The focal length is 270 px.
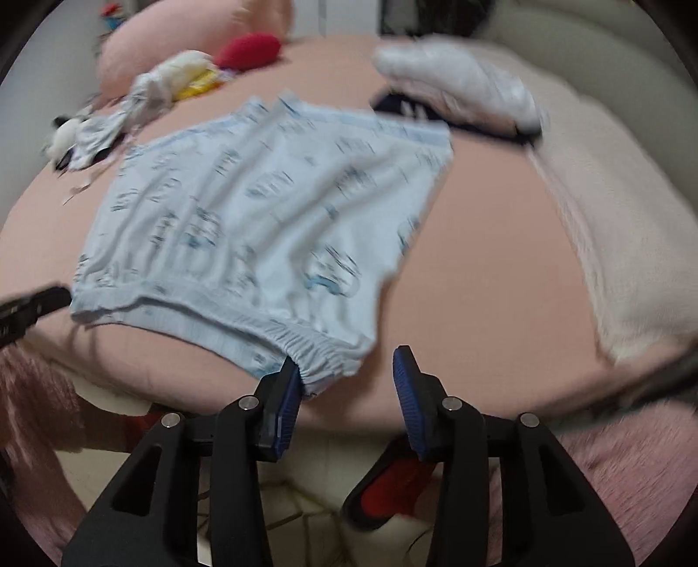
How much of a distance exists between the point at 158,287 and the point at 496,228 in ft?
0.916

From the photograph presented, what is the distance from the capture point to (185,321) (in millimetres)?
158

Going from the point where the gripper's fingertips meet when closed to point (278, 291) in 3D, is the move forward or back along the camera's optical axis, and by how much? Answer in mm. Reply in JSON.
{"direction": "forward", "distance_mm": 30}

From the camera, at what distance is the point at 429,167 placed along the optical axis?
0.794 feet

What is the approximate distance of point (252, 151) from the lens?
0.245m

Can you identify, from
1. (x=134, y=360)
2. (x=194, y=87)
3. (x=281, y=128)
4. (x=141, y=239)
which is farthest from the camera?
(x=194, y=87)

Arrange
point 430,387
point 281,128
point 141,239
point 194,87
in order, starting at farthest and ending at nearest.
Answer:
point 194,87 > point 281,128 > point 141,239 > point 430,387

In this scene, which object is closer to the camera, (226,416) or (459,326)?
(226,416)

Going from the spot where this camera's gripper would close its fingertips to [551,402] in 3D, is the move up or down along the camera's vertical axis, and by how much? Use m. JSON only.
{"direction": "down", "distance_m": 0.046}

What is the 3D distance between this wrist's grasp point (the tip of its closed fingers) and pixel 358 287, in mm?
51

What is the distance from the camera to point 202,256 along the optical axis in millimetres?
176

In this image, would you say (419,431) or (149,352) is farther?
(149,352)

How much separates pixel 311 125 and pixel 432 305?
0.788ft

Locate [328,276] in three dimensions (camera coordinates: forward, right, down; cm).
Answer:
(16.9, -1.2, -0.6)

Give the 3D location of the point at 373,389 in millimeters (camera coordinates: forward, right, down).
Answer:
(147, 15, 60)

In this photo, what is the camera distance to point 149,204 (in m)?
0.220

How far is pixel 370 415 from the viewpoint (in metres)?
0.141

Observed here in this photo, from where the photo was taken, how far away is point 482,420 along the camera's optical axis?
65 millimetres

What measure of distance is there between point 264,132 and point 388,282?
8.97 inches

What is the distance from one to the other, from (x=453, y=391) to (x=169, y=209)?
0.279 meters

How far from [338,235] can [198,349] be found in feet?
0.409

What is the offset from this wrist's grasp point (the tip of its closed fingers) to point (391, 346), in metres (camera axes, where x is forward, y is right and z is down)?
(0.030, 0.026, 0.001)

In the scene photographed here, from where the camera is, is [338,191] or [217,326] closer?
[217,326]

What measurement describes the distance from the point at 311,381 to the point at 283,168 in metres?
0.189

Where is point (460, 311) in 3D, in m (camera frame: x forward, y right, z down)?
(0.169, 0.076, 0.017)

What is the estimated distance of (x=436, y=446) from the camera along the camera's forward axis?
0.061 metres

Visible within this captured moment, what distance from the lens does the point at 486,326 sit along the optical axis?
0.163m
